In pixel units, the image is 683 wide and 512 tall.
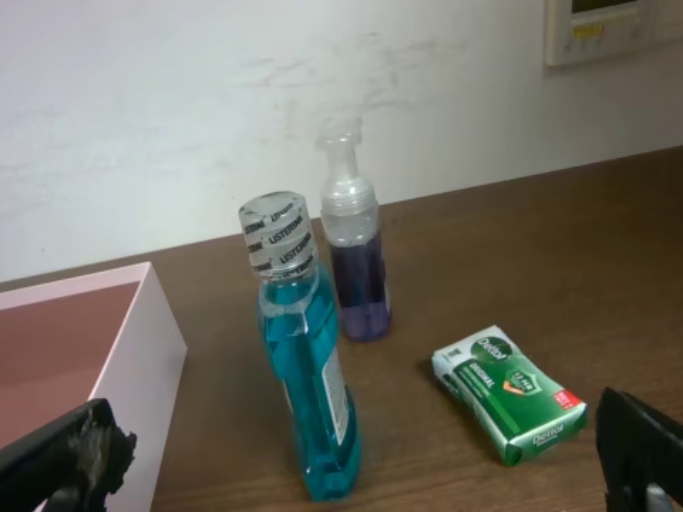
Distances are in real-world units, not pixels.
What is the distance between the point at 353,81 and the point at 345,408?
0.416 metres

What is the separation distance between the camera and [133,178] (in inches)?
23.01

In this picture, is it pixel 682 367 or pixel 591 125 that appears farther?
pixel 591 125

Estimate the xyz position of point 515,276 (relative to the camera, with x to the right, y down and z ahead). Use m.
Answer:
(0.164, 0.019, 0.436)

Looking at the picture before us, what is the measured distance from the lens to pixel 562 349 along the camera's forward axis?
13.62 inches

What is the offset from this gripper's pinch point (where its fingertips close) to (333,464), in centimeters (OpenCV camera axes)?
(-0.3, 8.0, 15.9)

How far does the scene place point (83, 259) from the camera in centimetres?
63.3

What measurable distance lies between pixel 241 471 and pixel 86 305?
0.196 metres

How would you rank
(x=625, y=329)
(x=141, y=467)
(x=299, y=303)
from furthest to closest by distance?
(x=625, y=329) > (x=141, y=467) > (x=299, y=303)

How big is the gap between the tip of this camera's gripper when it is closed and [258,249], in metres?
0.121

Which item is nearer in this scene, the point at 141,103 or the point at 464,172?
the point at 141,103

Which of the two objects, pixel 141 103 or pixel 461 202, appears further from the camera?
pixel 461 202

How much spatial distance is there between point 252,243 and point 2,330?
0.309 metres

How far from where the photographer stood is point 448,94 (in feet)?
1.854

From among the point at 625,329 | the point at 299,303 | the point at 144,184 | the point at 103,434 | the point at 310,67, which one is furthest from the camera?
the point at 144,184

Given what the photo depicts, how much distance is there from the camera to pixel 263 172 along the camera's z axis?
59.6 cm

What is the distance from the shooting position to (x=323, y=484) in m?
0.260

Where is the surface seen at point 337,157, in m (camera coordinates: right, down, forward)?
(-0.003, -0.072, 0.337)

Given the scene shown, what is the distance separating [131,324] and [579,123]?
57.6 centimetres

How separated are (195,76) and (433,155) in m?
0.308

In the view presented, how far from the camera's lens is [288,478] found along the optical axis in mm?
286

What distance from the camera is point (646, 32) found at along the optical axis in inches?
21.19

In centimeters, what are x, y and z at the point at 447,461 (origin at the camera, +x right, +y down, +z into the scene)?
(6.4, 12.4, 27.8)

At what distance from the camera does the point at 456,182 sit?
62.2 cm

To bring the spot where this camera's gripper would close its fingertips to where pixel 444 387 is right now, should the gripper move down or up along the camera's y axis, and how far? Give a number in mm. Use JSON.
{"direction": "down", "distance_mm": 59}

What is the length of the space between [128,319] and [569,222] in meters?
0.451

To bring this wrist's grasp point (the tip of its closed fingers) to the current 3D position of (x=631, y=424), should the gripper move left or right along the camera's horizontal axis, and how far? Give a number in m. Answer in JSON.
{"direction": "right", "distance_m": 0.051}
